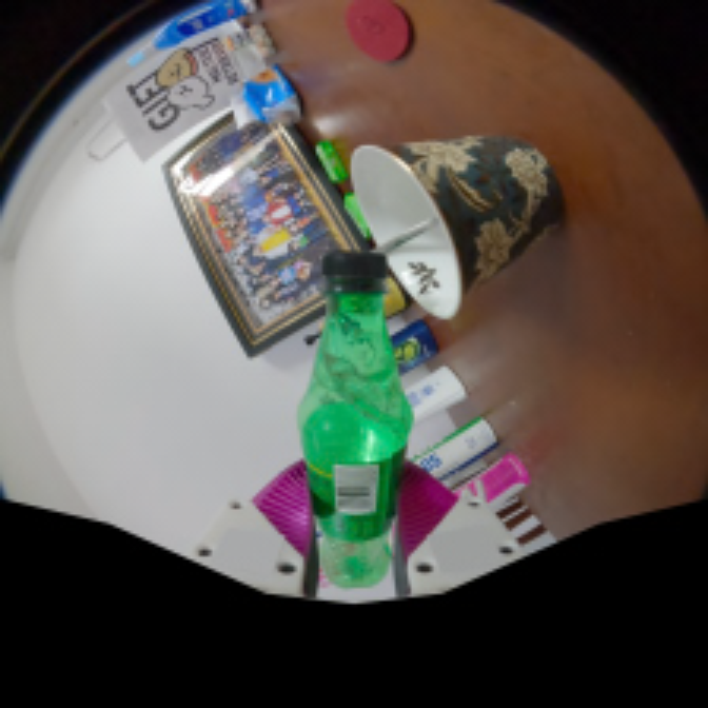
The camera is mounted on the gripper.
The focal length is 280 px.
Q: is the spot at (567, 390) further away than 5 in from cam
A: yes
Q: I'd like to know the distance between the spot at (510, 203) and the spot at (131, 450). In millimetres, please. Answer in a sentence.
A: The segment joining the spot at (510, 203) and the spot at (131, 450) has a length of 1071 mm.
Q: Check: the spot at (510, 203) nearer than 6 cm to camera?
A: no
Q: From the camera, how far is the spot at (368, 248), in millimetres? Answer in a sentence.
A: Seen from the camera, the spot at (368, 248) lies at a depth of 526 mm.
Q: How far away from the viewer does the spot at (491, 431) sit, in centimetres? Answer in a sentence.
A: From the viewpoint of this photo, the spot at (491, 431) is 41.5 cm away.
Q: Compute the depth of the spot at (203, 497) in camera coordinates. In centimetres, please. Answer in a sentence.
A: In this image, the depth of the spot at (203, 497) is roughly 69.9 cm.
